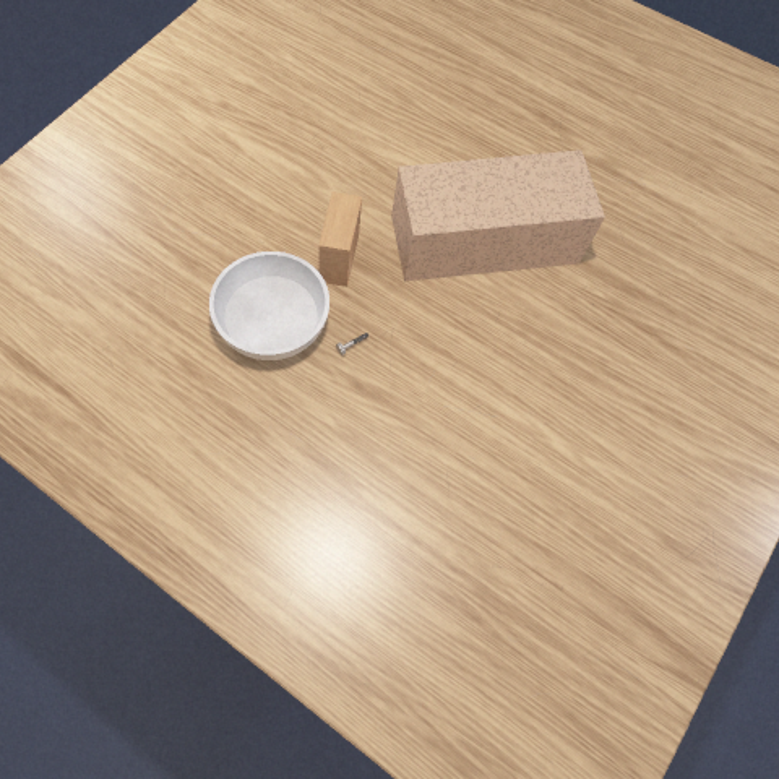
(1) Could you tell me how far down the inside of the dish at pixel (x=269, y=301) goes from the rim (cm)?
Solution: 3 centimeters
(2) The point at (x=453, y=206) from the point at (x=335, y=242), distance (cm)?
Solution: 14 centimeters
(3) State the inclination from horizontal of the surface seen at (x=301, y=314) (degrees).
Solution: 0 degrees
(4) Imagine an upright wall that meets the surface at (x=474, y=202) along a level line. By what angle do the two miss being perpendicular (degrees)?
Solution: 0 degrees
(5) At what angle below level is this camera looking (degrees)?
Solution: 65 degrees
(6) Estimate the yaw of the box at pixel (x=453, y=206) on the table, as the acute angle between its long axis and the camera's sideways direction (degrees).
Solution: 9 degrees
